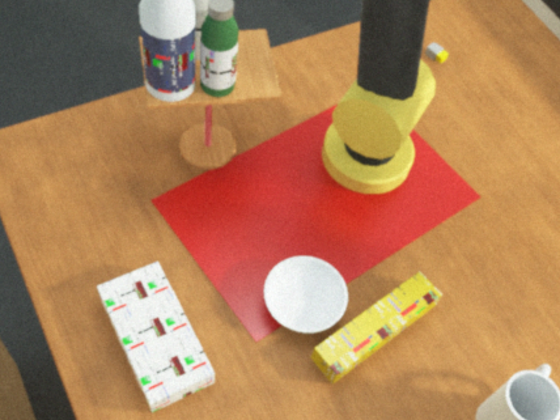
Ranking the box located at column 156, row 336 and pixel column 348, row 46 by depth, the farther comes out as pixel column 348, row 46.
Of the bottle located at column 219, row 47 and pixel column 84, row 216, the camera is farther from pixel column 84, row 216.
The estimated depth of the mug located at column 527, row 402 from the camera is eighty-nine centimetres.
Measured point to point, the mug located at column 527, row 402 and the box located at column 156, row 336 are forty-eight centimetres apart.
